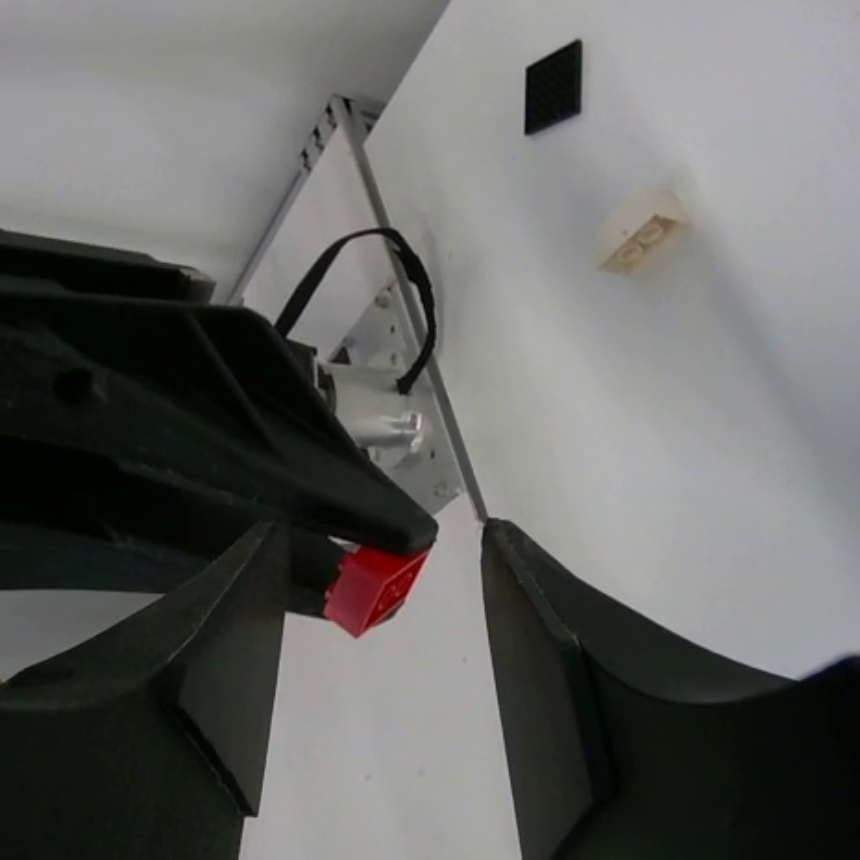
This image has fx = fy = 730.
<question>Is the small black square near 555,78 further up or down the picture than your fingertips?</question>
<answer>up</answer>
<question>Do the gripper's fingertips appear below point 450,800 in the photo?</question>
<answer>no</answer>
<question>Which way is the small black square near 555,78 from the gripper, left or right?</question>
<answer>right</answer>
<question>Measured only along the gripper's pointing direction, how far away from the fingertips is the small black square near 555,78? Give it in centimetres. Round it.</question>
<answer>40</answer>
